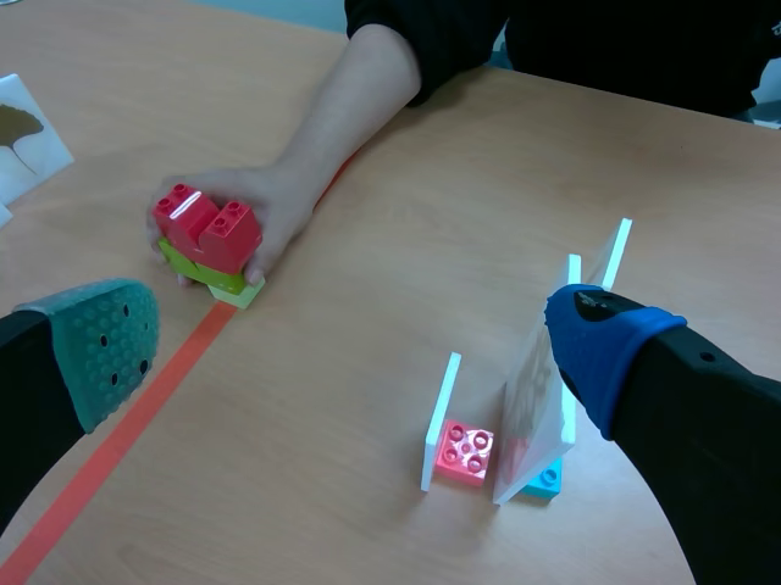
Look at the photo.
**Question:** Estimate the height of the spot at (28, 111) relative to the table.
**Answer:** 6.7 cm

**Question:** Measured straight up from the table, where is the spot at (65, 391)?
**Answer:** 25.1 cm

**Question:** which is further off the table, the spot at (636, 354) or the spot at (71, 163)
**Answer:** The spot at (636, 354)

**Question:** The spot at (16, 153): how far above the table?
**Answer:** 4.1 cm

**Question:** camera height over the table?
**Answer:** 33.1 cm

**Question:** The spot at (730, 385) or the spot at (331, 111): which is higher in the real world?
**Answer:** The spot at (730, 385)

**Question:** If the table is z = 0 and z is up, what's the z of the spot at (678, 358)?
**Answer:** 26.1 cm

